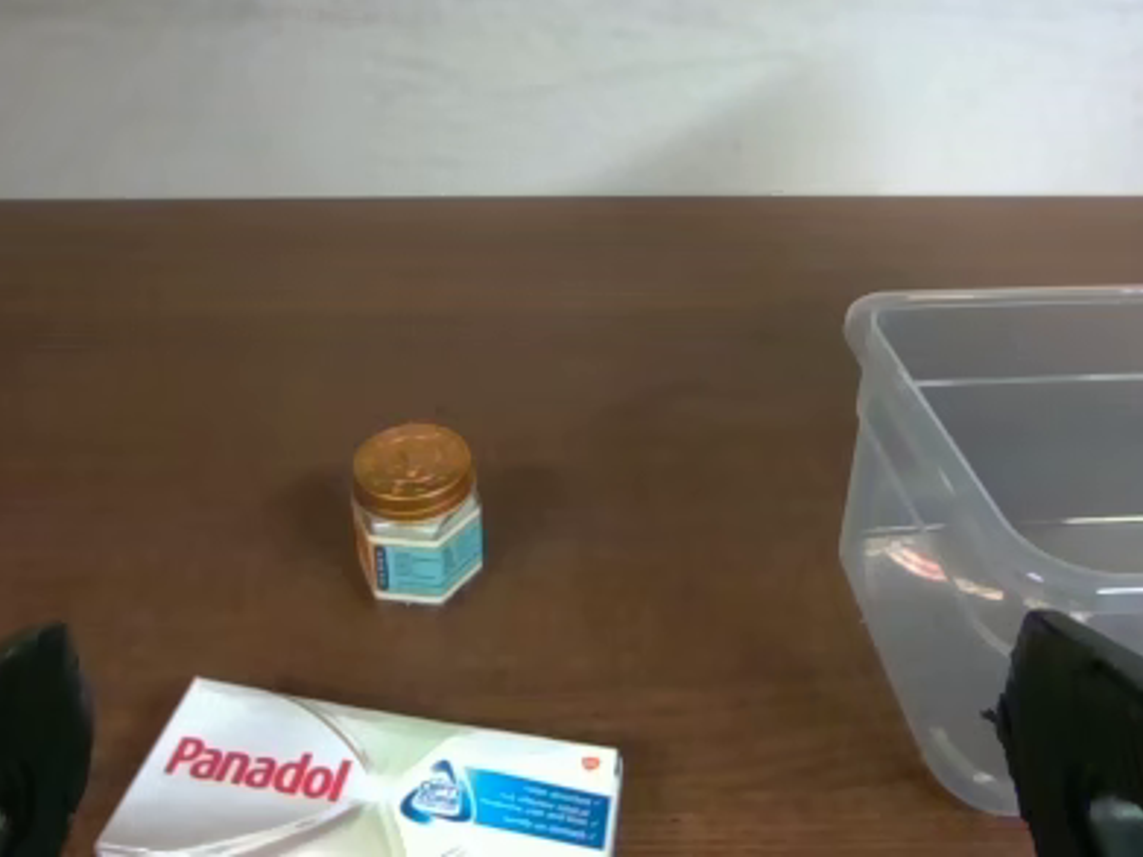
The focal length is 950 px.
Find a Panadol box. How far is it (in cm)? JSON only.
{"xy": [396, 773], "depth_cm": 23.9}
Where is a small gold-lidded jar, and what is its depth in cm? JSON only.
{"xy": [413, 510], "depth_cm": 30.1}
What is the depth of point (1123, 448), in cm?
34.9
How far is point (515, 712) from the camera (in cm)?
28.8
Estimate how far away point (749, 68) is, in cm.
59.4
